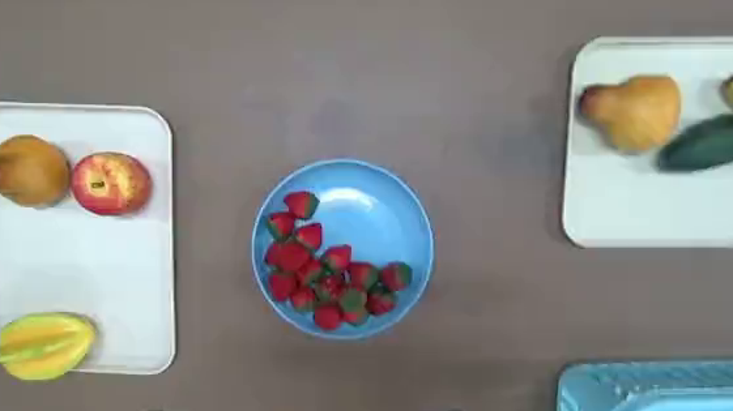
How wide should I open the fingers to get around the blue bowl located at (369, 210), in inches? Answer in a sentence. Width-wise, the blue bowl located at (369, 210) comes in at 7.8 in.
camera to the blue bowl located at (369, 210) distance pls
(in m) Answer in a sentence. The blue bowl located at (369, 210) lies at roughly 0.564 m from the camera.
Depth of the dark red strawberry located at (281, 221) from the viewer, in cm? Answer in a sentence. Looking through the camera, the dark red strawberry located at (281, 221) is about 54.2 cm away.
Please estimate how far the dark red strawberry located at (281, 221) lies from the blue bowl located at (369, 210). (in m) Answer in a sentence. A straight line from the dark red strawberry located at (281, 221) to the blue bowl located at (369, 210) would be 0.098 m long.
